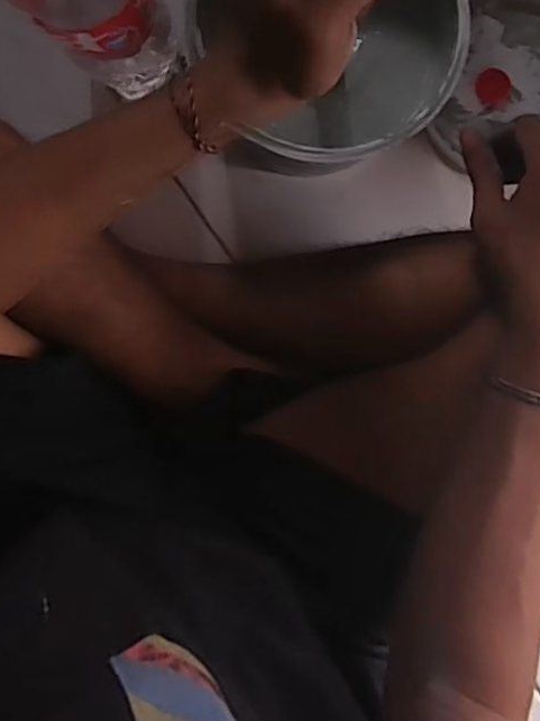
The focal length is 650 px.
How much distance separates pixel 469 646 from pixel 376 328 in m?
0.181

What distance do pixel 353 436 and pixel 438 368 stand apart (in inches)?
3.04

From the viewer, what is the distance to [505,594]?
39.6cm

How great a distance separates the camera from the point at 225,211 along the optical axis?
1.861 ft

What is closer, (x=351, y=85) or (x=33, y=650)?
(x=33, y=650)

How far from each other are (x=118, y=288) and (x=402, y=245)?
0.672ft

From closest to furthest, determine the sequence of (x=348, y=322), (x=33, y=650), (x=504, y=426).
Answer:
1. (x=33, y=650)
2. (x=504, y=426)
3. (x=348, y=322)

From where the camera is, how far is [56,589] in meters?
0.337

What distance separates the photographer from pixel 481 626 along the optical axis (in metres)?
0.404

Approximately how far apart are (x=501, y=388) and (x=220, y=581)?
191mm

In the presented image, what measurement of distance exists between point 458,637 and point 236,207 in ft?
1.137

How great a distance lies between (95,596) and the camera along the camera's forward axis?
1.147 feet

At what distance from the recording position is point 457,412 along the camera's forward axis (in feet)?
1.374

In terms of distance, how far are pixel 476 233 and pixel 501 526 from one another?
0.165 meters

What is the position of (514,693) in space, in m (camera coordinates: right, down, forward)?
(0.133, 0.164, 0.410)

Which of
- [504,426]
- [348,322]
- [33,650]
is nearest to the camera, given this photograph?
[33,650]

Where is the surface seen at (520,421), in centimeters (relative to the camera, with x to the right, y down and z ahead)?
(14.1, 2.6, 38.2)

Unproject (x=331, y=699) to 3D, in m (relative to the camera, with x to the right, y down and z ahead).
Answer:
(0.033, 0.153, 0.382)

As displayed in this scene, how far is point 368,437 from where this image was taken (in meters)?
0.463

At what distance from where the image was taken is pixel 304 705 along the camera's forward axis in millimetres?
365

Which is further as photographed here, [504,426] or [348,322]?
[348,322]

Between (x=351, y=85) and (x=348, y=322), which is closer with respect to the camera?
(x=351, y=85)

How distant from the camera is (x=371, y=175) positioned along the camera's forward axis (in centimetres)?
55.7
